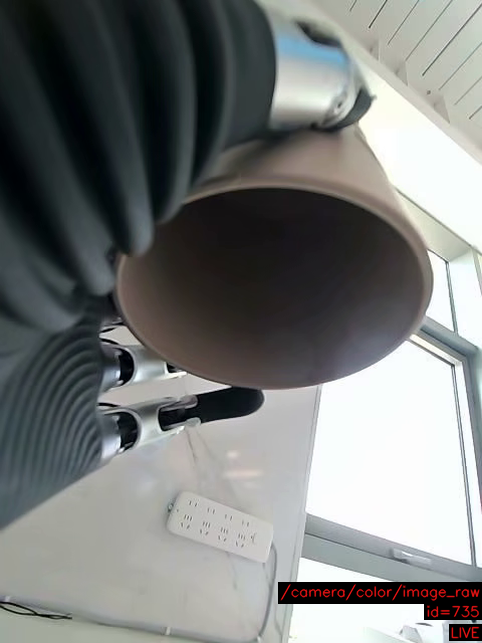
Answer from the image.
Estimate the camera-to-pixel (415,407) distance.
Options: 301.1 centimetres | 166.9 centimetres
166.9 centimetres
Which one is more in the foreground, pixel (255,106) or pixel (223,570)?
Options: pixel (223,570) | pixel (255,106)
pixel (255,106)
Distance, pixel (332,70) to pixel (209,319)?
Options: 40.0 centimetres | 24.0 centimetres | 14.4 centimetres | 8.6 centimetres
8.6 centimetres
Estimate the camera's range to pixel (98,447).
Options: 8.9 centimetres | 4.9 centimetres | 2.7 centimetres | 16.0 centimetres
8.9 centimetres
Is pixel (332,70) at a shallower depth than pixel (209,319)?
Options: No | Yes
Yes
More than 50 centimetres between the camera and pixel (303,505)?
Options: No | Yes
Yes
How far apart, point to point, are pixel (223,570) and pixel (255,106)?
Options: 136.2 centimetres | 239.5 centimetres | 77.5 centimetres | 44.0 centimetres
77.5 centimetres
